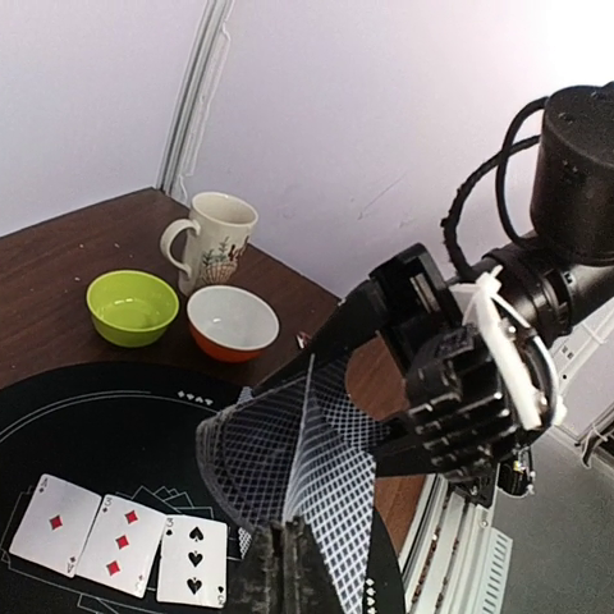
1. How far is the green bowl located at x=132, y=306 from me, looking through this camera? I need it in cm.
53.6 cm.
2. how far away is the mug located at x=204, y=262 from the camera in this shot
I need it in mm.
571 mm.
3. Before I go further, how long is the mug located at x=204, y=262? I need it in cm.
13.9 cm.
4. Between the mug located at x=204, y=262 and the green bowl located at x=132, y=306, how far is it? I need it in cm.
11.2 cm.
